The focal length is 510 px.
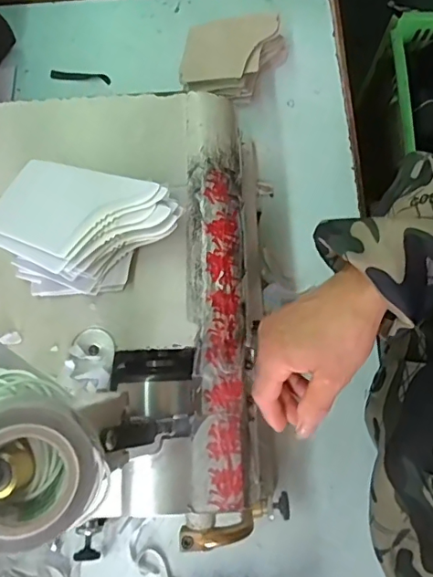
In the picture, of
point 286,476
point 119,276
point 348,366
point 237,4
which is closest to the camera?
point 348,366

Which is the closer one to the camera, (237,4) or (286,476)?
(286,476)

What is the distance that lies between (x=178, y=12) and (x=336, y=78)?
0.708ft

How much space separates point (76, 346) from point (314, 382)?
186 millimetres

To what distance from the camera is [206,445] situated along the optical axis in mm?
401

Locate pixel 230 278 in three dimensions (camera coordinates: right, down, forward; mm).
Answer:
(12, -10, 420)

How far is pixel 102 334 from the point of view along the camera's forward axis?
0.41m

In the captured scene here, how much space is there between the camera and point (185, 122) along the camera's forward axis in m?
0.43

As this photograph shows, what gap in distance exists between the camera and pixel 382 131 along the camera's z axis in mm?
1315

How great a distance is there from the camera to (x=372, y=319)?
1.127ft

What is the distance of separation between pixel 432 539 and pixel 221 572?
8.26 inches

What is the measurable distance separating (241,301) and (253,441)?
11.1 cm

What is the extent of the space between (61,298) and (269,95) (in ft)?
1.12

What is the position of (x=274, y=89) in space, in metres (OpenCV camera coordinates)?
(0.069, -0.238, 0.582)

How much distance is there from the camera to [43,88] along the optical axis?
60.9 centimetres

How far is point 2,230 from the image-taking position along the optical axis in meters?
0.38

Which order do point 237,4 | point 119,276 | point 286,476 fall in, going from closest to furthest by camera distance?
point 119,276 → point 286,476 → point 237,4

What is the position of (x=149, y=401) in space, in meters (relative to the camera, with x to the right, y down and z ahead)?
(-0.051, 0.085, 0.408)

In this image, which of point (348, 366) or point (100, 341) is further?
point (100, 341)

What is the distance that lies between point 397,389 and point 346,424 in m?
0.13

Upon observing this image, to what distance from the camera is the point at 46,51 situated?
0.61m

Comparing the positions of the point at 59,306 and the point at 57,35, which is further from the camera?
the point at 57,35

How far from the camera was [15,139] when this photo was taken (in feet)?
1.44
